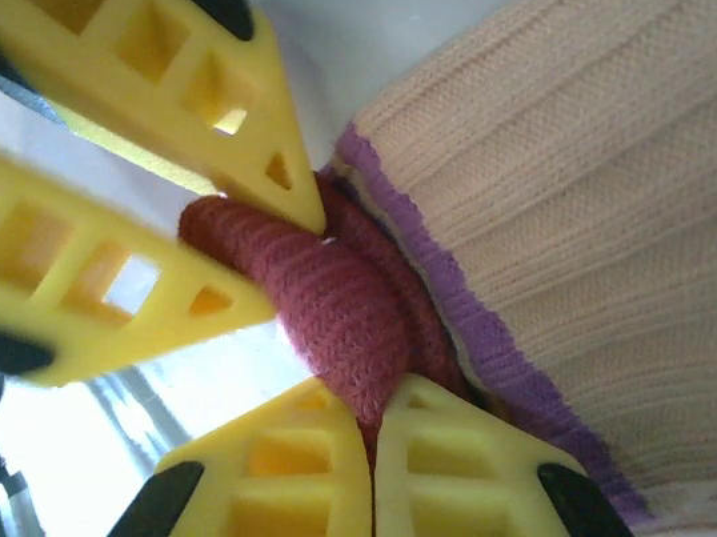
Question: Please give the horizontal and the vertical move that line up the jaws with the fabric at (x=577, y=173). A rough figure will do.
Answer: 32 mm right, 42 mm up

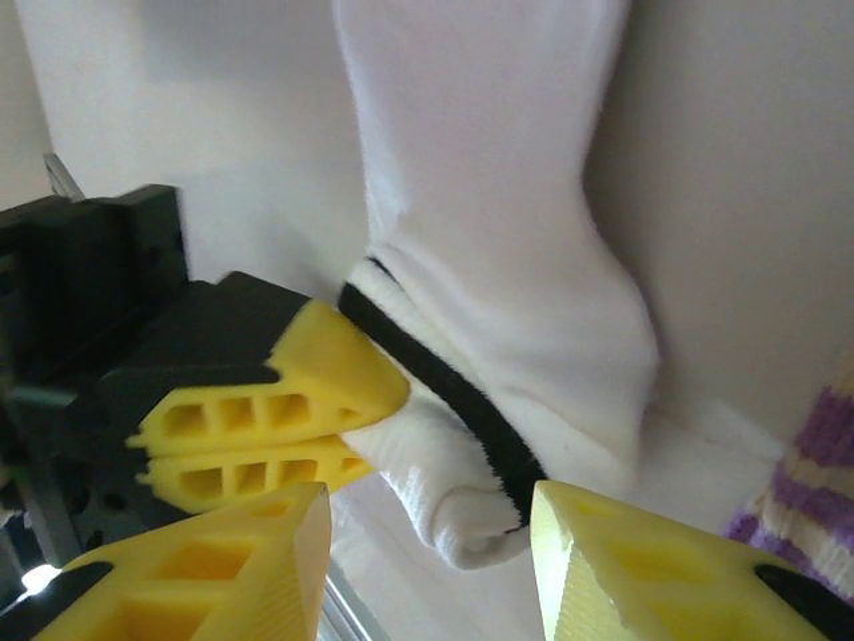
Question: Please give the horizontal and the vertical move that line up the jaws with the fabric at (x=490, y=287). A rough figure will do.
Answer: 14 mm right, 22 mm up

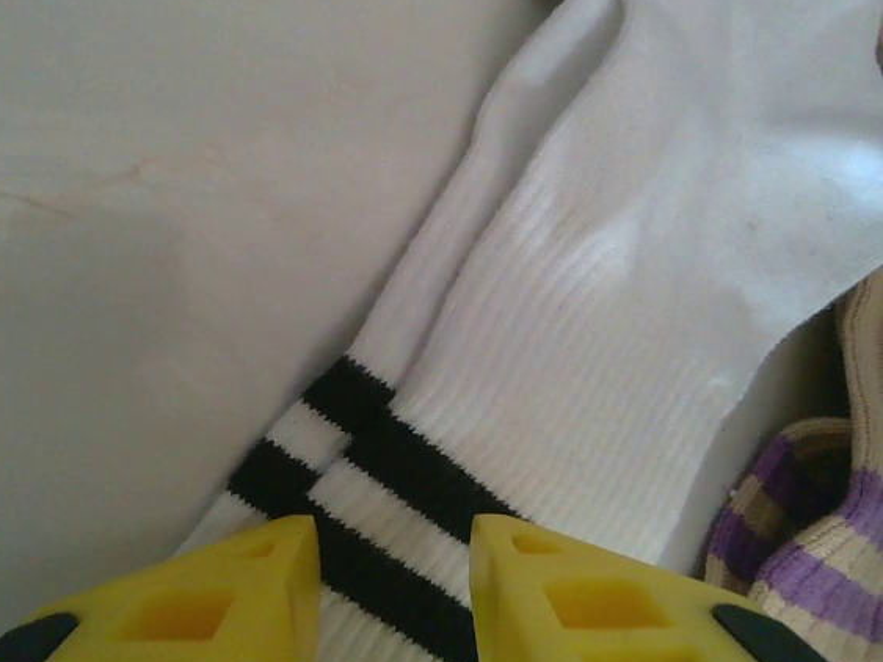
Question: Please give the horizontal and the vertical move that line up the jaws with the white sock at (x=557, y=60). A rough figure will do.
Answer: 30 mm right, 66 mm up

